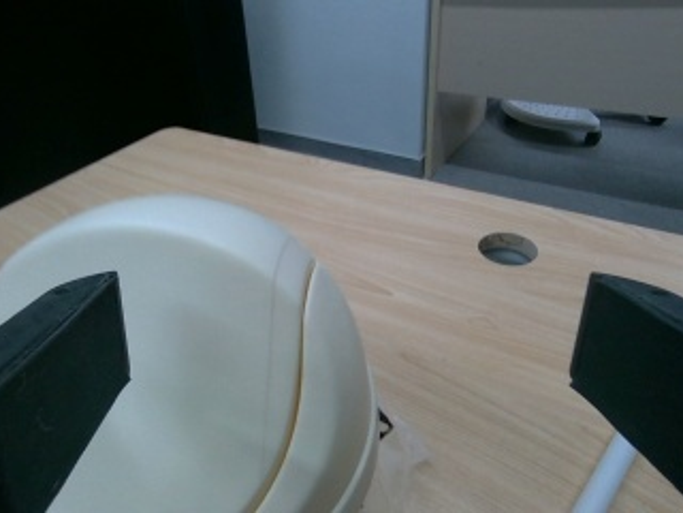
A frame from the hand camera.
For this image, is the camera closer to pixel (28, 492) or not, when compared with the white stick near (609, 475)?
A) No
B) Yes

B

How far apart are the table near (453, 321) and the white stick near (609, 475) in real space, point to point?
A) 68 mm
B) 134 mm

B

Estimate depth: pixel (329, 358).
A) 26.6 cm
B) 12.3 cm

B

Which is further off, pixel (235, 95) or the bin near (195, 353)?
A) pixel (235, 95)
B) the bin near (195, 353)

A

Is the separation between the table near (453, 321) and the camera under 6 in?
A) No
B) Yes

A

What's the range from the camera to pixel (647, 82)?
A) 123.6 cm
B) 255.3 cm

A

